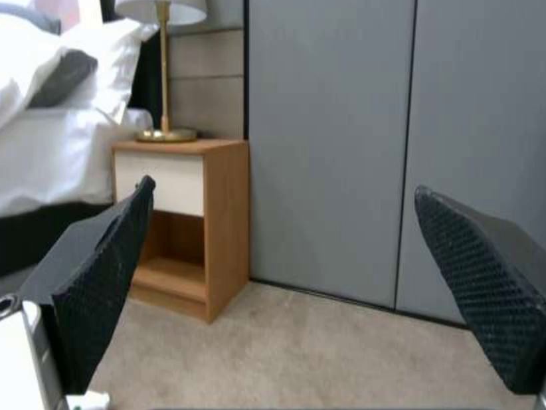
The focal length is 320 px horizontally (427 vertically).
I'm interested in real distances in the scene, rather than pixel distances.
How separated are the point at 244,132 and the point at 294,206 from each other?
0.272m

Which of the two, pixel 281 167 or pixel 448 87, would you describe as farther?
pixel 281 167

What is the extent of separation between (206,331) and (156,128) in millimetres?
655

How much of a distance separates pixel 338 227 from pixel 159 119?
0.763 m

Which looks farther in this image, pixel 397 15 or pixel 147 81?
pixel 147 81

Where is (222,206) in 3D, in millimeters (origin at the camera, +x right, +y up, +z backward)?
(-159, -5, -1039)

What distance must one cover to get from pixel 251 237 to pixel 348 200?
38.2cm

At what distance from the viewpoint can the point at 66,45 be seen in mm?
951

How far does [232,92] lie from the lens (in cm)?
116.7

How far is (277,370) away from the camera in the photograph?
849 millimetres

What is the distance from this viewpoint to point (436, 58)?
0.962 metres

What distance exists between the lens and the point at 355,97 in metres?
1.051

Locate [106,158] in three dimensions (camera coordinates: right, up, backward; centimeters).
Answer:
(-53.4, 11.2, -102.9)

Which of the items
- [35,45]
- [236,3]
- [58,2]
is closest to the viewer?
[35,45]

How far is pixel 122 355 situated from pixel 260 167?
2.083 feet

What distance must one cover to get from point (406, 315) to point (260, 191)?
596 mm

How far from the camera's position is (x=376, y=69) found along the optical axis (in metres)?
1.018

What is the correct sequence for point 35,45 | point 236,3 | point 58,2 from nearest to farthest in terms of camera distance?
point 35,45 < point 236,3 < point 58,2

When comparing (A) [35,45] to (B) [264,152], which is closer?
(A) [35,45]

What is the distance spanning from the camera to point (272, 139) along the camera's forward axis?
116.4 centimetres

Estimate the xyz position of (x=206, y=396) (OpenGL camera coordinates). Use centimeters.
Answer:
(-15.7, -33.7, -76.0)

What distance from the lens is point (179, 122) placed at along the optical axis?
4.135 feet

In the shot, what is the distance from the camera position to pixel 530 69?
0.892 m
